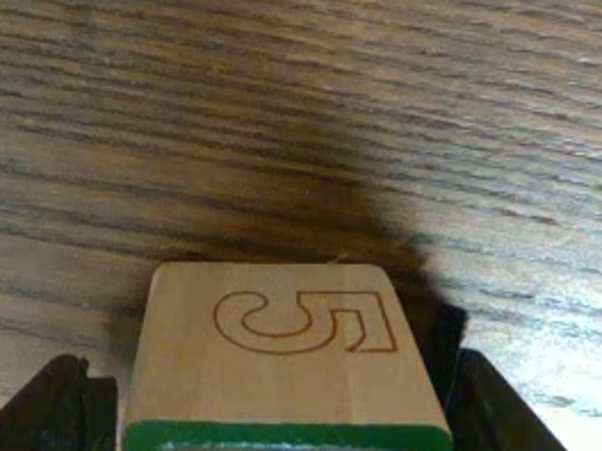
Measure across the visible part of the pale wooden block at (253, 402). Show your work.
Real size ≈ 3.0 cm
Edge pixels: (131, 402), (436, 402)
Size in pixels = 436 - 131 = 305 px
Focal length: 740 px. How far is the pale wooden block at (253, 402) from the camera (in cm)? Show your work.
Distance from the camera = focal length × real size / size in pixels = 740 × 3.0 / 305 = 7.3 cm
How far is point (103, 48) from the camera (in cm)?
8.7
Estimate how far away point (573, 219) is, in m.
0.093
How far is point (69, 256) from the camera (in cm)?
9.6
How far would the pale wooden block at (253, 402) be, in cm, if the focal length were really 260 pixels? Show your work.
Distance from the camera = focal length × real size / size in pixels = 260 × 3.0 / 305 = 2.6 cm
